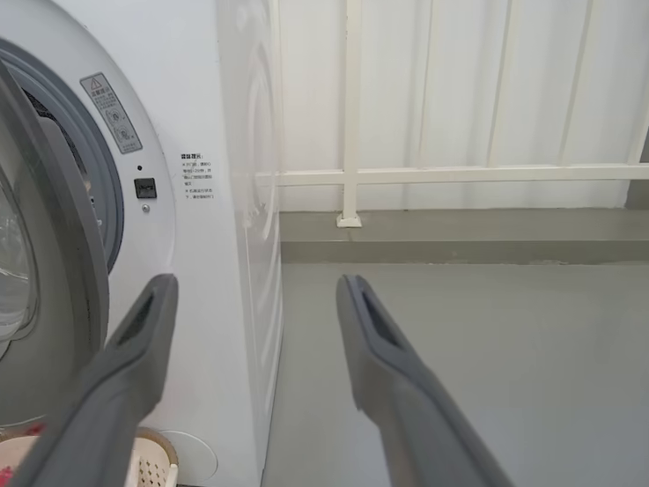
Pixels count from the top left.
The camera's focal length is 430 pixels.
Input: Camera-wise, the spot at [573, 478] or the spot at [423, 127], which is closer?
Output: spot at [573, 478]
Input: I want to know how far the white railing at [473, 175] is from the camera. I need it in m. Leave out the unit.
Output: 1.42
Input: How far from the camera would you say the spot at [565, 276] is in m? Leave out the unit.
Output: 1.27
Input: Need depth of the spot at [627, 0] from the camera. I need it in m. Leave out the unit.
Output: 1.33
